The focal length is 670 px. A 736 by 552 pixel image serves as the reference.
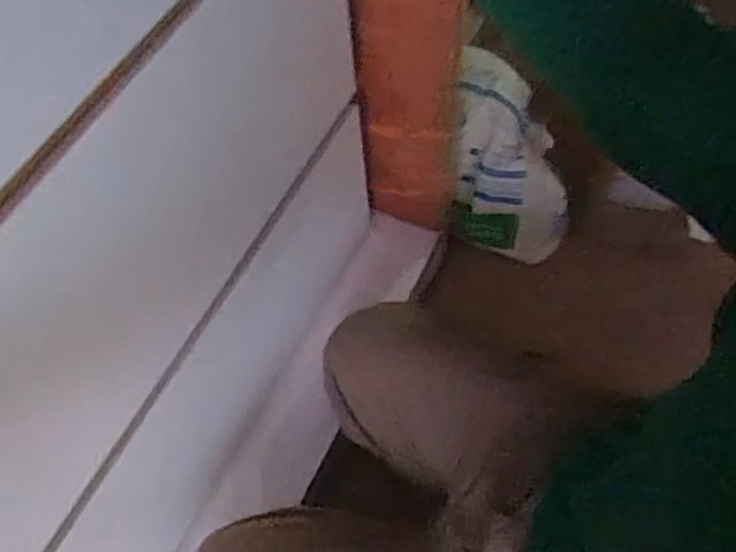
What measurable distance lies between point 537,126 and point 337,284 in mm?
398

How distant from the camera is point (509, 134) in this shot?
1056 mm

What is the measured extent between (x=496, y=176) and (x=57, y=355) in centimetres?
66.2

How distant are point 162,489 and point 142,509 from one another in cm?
3.5

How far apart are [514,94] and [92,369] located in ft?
2.343

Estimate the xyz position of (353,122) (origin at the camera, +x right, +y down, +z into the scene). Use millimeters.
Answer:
(-20, -211, 921)

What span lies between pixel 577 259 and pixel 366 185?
39.7 cm

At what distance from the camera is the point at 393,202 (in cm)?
110.0

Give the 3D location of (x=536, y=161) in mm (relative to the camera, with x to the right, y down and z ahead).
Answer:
(266, -181, 1061)

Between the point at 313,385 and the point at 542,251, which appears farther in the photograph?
the point at 542,251

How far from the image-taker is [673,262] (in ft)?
3.762

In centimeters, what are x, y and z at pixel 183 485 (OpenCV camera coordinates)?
(-25.3, 28.7, 91.8)

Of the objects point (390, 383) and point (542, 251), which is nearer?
point (390, 383)

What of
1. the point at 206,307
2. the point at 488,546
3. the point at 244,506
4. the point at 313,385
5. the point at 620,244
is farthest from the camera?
the point at 620,244

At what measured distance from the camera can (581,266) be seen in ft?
3.826

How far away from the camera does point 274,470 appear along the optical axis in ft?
3.192

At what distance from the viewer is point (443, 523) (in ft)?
2.194

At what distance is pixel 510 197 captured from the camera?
41.91 inches

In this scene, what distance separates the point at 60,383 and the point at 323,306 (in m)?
0.449

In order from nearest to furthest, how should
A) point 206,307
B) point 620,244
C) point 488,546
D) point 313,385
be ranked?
point 488,546
point 206,307
point 313,385
point 620,244

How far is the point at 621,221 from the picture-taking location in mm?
1117

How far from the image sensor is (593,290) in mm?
1184

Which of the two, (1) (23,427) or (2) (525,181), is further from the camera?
(2) (525,181)
